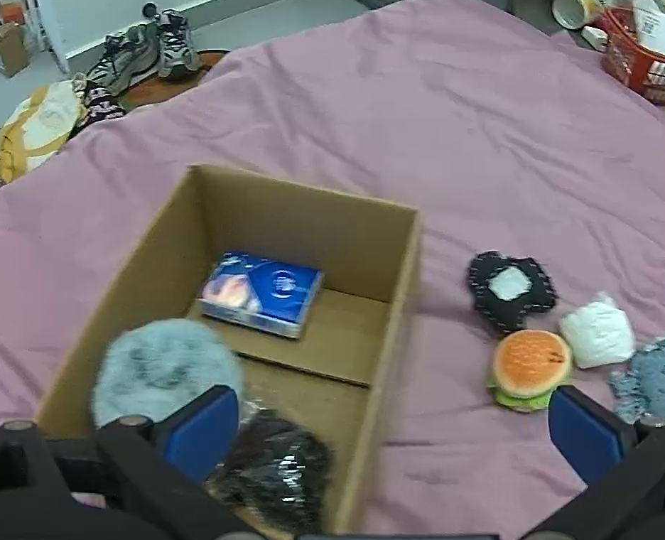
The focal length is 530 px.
From the lens, the point at (505,160) is about 0.45 meters away.
Of the point at (566,210) and the point at (334,20), the lower depth value goes to the point at (566,210).
The point at (121,128) is at a depth of 0.46 meters.
The point at (566,210) and the point at (616,400) are 0.17 meters apart.
The camera sees the point at (616,400) at a depth of 0.31 meters.
In camera coordinates, the point at (236,39) has a depth of 1.36 meters.
